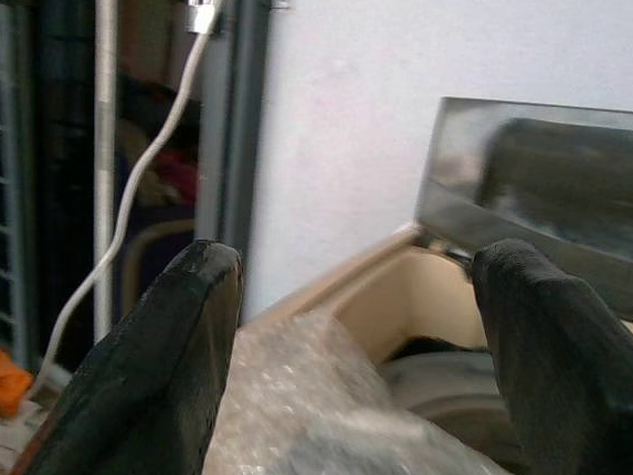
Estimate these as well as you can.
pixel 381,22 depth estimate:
60.0 cm
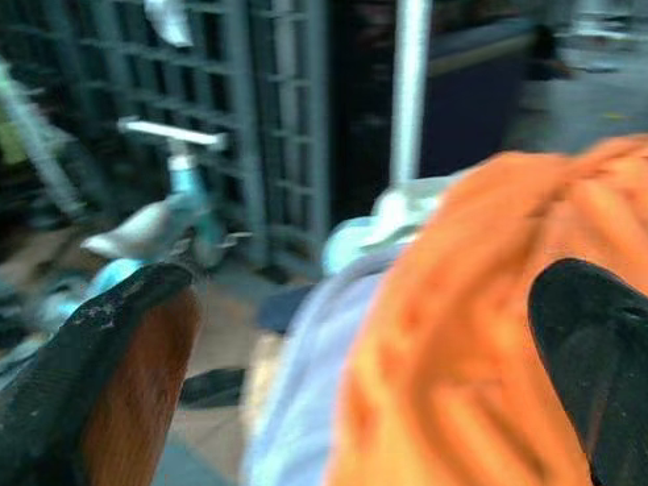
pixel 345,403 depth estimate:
21.9 cm
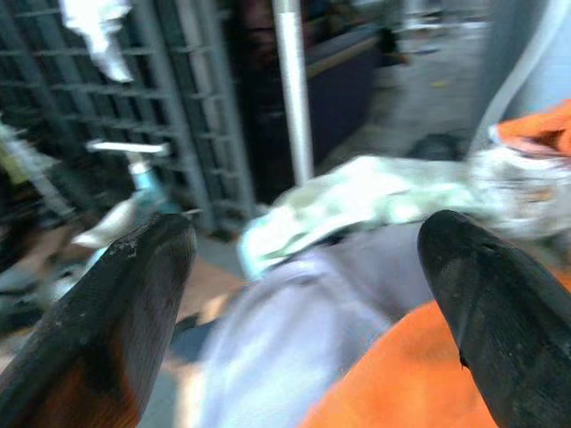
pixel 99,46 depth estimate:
109.5 cm
